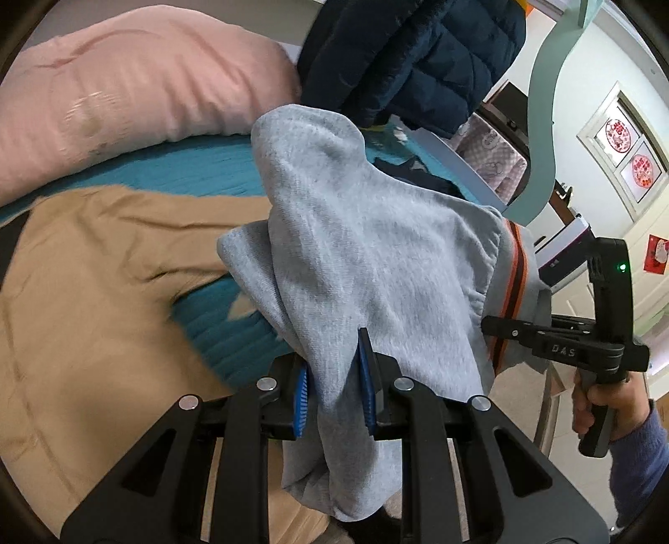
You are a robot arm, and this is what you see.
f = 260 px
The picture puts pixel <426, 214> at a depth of 18 cm.
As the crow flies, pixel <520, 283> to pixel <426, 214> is 11 cm.
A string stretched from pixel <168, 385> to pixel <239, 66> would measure 47 cm.
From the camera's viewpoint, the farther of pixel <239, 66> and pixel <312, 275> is pixel <239, 66>.
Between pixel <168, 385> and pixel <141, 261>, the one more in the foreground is pixel <168, 385>.
